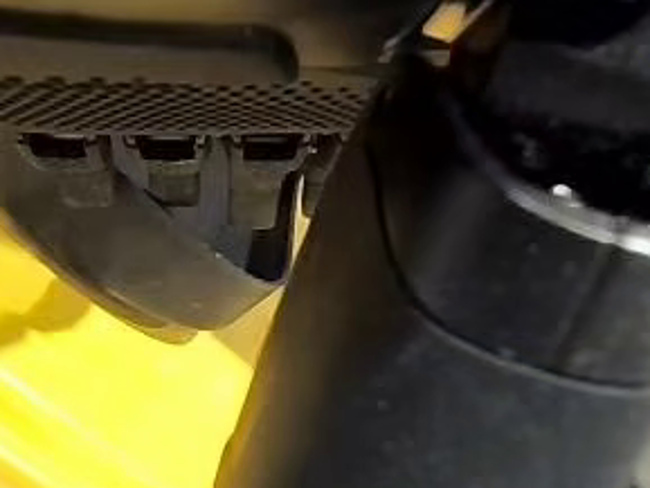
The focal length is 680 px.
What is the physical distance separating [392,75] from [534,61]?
1.4 centimetres

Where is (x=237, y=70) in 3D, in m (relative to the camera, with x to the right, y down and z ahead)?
(-0.009, -0.017, 0.068)

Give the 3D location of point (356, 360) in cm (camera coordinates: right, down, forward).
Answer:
(0.3, 1.3, 7.6)

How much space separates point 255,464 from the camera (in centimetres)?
8.8

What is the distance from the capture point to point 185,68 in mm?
67

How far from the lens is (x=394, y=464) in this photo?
7.7 centimetres

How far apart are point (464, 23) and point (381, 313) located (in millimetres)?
30

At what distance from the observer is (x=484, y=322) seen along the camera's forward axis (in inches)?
2.75

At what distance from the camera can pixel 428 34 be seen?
0.07 meters

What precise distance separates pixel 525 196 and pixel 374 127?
0.059 feet

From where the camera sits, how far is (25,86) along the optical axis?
7.3 centimetres

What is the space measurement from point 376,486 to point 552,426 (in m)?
0.02

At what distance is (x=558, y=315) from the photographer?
69mm

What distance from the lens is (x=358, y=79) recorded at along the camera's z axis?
0.240 ft

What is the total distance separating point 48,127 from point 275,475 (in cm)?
5.6

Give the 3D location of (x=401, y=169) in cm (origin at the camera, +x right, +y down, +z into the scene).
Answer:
(0.7, -0.8, 7.2)

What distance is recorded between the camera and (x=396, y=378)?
7.4cm
